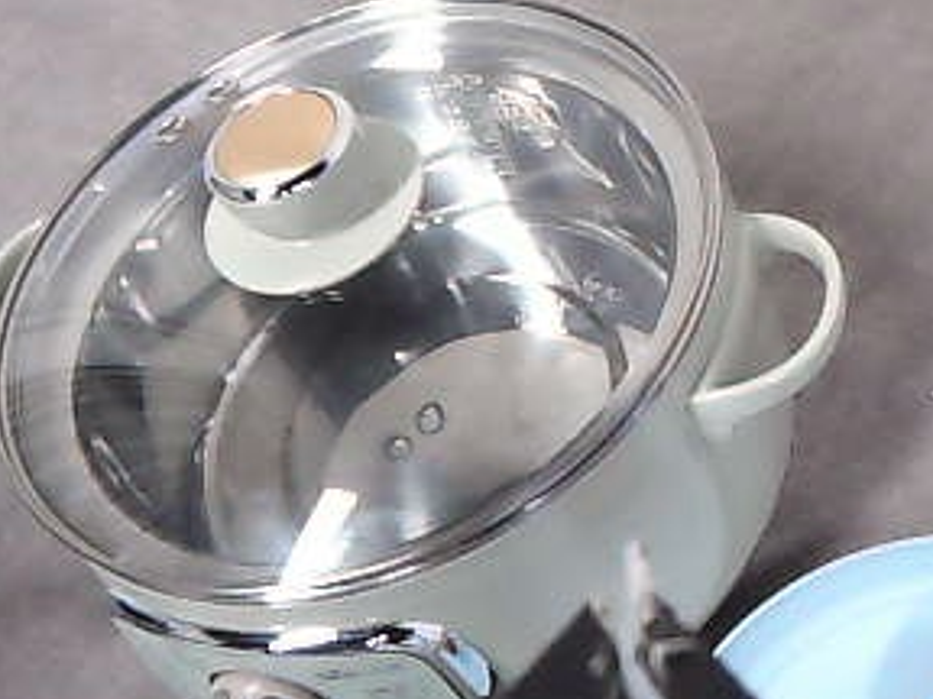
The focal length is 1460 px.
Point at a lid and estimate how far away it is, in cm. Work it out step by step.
Position in the image: (348, 199)
Endpoints: (29, 501), (683, 93)
Size in the image = sqrt((683 - 29)^2 + (501 - 93)^2) = 771 px
True size: about 24.2 cm
Depth = focal length * true size / size in the image = 1460 * 24.2 / 771 = 45.8 cm
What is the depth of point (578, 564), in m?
0.42
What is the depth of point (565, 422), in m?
0.55
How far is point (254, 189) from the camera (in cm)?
41.8
